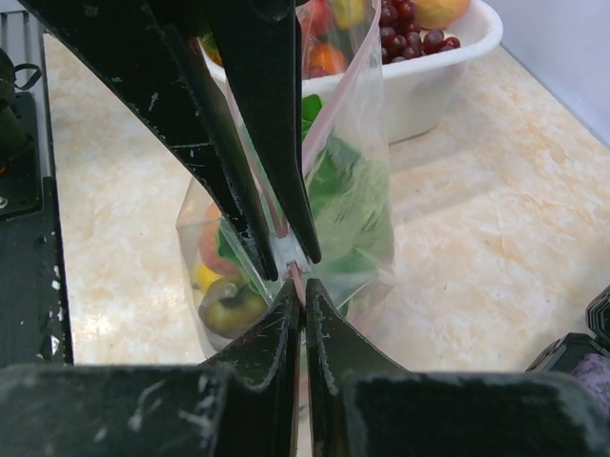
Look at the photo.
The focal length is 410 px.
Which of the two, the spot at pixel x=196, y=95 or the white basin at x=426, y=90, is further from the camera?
the white basin at x=426, y=90
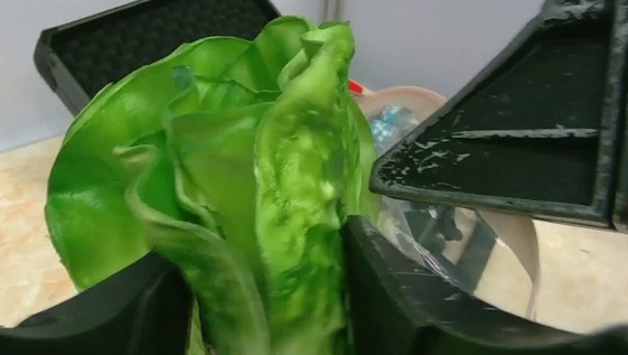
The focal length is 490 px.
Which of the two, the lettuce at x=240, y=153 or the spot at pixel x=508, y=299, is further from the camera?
the spot at pixel x=508, y=299
